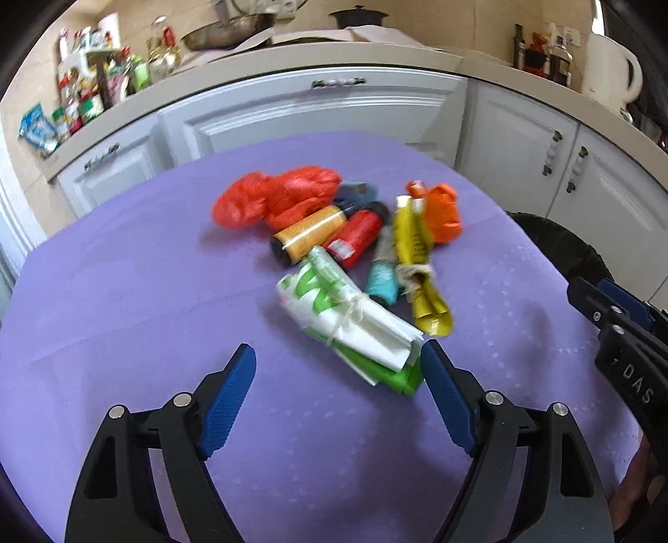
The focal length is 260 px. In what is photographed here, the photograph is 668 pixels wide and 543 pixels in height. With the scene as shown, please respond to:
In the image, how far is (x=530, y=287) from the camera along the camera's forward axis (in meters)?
0.144

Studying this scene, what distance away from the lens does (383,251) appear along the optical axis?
159 mm

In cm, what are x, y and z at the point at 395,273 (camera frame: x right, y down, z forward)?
(3.3, -0.4, 14.3)

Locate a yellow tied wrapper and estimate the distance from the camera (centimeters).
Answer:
[418, 259], 14.1 centimeters

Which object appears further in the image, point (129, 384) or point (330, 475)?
point (129, 384)

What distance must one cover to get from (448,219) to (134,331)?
23.3cm

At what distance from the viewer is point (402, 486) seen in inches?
3.24

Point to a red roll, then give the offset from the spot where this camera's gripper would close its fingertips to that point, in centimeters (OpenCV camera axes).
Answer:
(359, 238), offset (1.4, -6.1, 3.0)

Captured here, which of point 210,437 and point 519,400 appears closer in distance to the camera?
point 210,437

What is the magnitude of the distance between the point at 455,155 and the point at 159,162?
85.1cm

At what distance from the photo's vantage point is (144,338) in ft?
0.445

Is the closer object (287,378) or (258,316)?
(287,378)

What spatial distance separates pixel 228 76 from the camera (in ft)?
1.237

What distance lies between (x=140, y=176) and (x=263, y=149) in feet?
1.370

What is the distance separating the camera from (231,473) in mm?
87

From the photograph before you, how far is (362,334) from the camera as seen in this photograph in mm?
113

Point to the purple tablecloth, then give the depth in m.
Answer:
[125,293], 0.163 m

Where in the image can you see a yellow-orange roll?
(309, 234)

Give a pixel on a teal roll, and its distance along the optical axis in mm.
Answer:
(382, 280), 140 mm

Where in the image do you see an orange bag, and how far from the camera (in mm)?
(445,213), 153 mm

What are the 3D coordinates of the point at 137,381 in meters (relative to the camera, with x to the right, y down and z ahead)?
(-0.125, 0.063, 0.115)

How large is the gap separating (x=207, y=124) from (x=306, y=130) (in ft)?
0.740

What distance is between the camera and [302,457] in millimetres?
94
